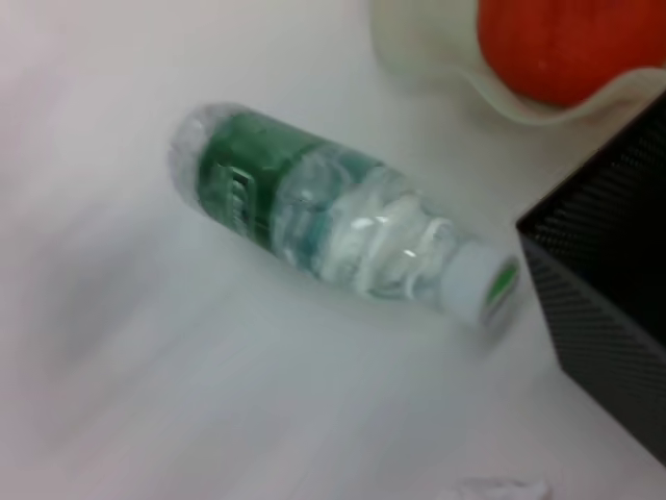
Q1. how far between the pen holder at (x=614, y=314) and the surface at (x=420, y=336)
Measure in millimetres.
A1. 130 mm.

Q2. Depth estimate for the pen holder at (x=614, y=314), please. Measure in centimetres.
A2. 14.9 cm.

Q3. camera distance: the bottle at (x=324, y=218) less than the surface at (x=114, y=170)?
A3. Yes.

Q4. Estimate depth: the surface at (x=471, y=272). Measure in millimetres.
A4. 242 mm.

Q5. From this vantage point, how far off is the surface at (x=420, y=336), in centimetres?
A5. 27.4 cm.

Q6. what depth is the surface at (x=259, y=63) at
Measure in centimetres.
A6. 41.0 cm.

